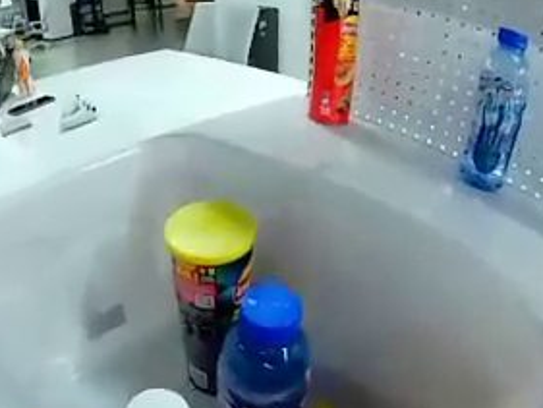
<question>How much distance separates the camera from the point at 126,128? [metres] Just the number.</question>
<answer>1.003</answer>
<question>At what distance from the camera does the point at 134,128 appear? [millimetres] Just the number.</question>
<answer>1004</answer>
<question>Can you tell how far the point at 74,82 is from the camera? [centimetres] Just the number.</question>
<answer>145.0</answer>
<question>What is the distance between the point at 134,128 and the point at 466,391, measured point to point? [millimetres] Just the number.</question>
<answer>961</answer>
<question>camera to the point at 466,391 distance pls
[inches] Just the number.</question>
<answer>10.0</answer>
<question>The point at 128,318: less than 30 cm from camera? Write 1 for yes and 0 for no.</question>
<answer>0</answer>
